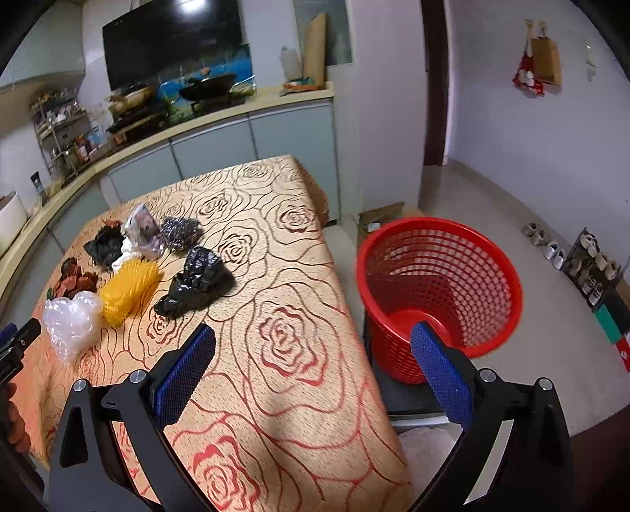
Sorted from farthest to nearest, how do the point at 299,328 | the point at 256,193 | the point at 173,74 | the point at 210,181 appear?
the point at 173,74, the point at 210,181, the point at 256,193, the point at 299,328

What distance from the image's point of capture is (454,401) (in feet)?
0.206

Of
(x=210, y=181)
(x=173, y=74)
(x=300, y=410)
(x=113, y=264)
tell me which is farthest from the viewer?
(x=173, y=74)

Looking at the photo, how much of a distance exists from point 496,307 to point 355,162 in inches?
33.84

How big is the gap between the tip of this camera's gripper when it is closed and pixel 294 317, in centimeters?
8.9

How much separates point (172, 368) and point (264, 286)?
0.176m

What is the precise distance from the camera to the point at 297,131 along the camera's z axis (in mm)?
982

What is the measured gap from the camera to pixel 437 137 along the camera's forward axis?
1828 mm

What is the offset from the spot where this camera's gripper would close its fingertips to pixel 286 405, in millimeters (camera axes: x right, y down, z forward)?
(-22, 73, 27)

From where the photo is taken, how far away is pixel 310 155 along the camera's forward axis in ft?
3.538

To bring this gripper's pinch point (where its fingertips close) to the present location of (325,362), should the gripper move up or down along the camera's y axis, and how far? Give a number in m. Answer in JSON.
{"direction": "down", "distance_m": 0.046}

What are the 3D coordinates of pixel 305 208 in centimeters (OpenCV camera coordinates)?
(-1.2, -7.3, 34.6)

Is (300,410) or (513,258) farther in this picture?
(513,258)

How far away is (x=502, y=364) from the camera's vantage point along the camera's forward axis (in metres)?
0.685

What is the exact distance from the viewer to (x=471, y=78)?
1250 millimetres

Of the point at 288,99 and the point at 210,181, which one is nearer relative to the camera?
the point at 210,181

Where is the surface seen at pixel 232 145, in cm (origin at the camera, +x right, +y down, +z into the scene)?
(-35.2, -49.2, 93.6)

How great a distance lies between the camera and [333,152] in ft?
3.609

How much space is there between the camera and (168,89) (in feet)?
3.314

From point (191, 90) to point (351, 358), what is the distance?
4.039 ft

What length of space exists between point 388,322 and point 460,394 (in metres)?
0.144

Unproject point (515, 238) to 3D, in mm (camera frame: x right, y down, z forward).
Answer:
(1326, -136, 1176)

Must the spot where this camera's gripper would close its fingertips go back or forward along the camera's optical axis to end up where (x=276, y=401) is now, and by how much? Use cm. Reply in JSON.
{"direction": "forward", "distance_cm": 3.0}

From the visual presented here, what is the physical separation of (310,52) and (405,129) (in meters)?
0.607

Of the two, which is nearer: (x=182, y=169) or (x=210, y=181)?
(x=210, y=181)

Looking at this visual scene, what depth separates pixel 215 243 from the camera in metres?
0.310

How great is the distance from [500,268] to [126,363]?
1.478 ft
